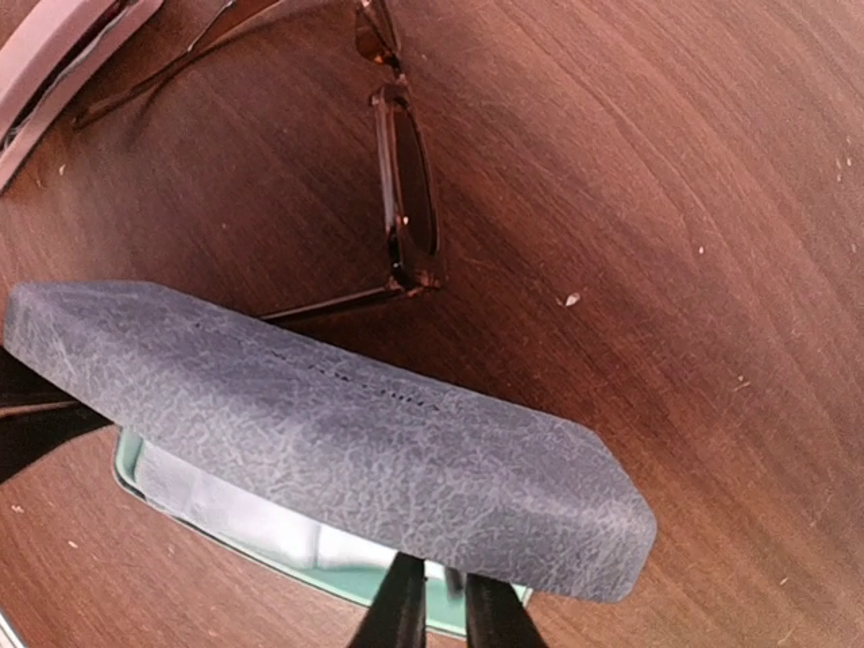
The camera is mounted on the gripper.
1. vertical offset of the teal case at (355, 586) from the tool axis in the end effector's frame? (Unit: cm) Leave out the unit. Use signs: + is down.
5.5
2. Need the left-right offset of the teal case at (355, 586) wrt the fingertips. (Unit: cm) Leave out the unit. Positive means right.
-3.1
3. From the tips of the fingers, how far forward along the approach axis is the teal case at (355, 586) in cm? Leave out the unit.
2.9
